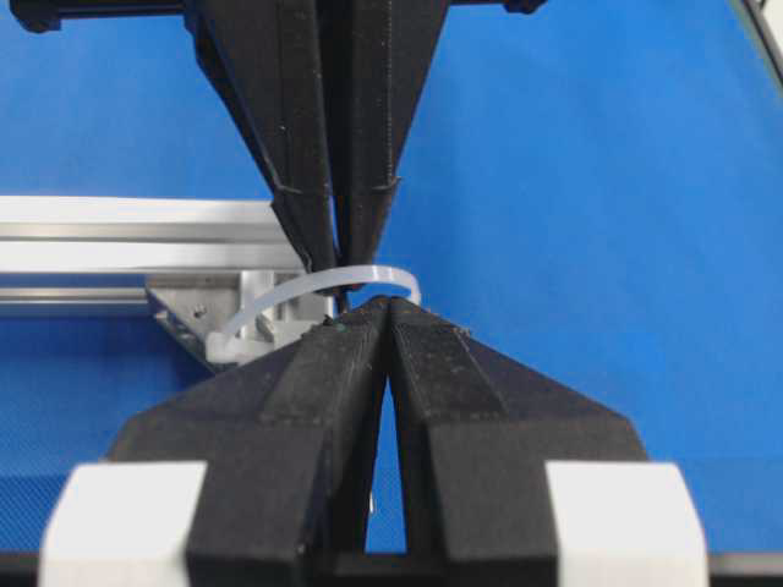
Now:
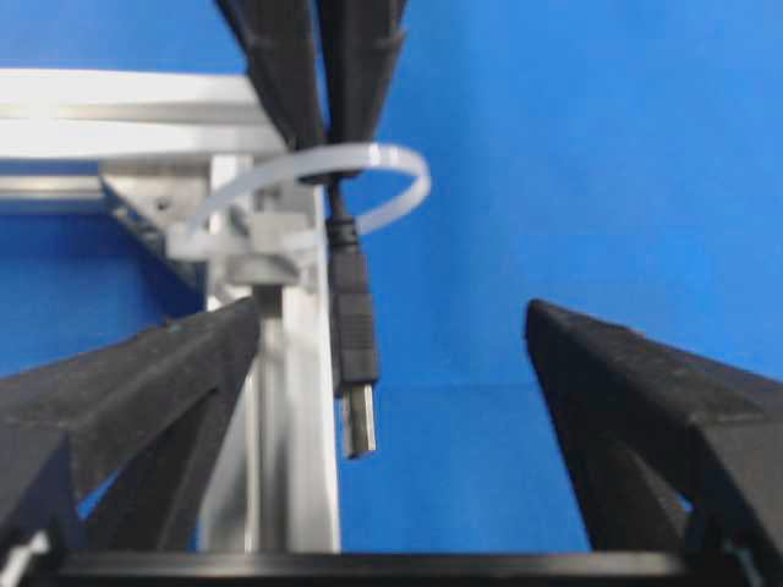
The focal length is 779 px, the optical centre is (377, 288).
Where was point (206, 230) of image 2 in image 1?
[238, 337]
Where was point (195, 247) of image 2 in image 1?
[229, 352]
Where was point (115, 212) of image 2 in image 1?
[157, 316]
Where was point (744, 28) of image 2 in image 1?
[696, 145]
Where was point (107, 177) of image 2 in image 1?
[150, 287]
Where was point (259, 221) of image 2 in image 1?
[281, 329]
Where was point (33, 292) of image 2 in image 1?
[85, 385]
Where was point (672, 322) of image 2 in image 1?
[631, 408]
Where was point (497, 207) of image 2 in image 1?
[480, 307]
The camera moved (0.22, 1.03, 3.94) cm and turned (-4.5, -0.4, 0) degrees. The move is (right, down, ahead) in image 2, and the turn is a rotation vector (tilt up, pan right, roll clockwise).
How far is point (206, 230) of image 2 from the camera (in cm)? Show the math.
Match in image 1: (238, 337)
Lens distortion: small
With the camera's turn undone = (238, 337) rotated by (4.5, 0.4, 0) degrees = (244, 276)
Shift in y = 276 - 230 = 46 px
Pixels from centre = 276 - 288 = -12 px
Depth = (focal length · move down - pixels from centre · move ahead) / shift = (779 · 1.03 - (-12) · 3.94) / 46 = (802.37 - (-47.28)) / 46 = 849.65 / 46 = 18.5 cm
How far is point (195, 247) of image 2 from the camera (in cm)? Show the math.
Match in image 1: (229, 352)
Lens distortion: small
With the camera's turn undone = (229, 352) rotated by (4.5, 0.4, 0) degrees = (235, 291)
Shift in y = 291 - 247 = 44 px
Pixels from centre = 291 - 288 = 3 px
Depth = (focal length · move down - pixels from centre · move ahead) / shift = (779 · 1.03 - 3 · 3.94) / 44 = (802.37 - 11.82) / 44 = 790.55 / 44 = 18.0 cm
